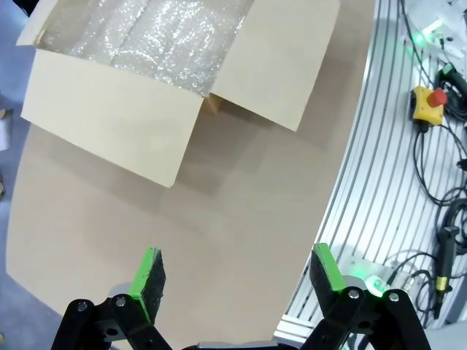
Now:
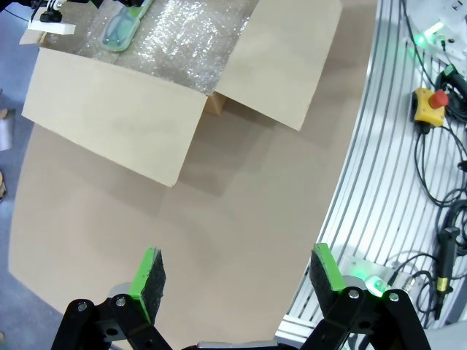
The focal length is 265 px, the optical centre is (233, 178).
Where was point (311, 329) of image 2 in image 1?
[311, 329]
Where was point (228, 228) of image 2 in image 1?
[225, 228]
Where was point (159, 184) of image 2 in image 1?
[156, 185]
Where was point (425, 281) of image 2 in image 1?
[425, 281]
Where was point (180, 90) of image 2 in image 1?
[177, 90]
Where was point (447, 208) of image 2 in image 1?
[446, 207]
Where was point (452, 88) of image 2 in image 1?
[451, 87]
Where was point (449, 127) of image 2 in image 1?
[447, 125]
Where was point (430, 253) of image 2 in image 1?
[430, 252]
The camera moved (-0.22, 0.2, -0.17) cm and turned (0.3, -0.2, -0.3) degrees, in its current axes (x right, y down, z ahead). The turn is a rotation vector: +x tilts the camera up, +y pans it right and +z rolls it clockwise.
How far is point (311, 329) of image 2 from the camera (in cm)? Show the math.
Match in image 1: (311, 329)
Lens distortion: too large to triangulate
Depth ≈ 52.4 cm
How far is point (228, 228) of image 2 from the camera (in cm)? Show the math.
Match in image 1: (225, 228)
Lens distortion: small
Corrected for the turn = (225, 228) rotated by (-0.3, 0.2, 0.3) degrees = (226, 229)
Disparity in x = 226 − 228 = -2 px, too small to triangulate
Depth ≈ 41.0 cm
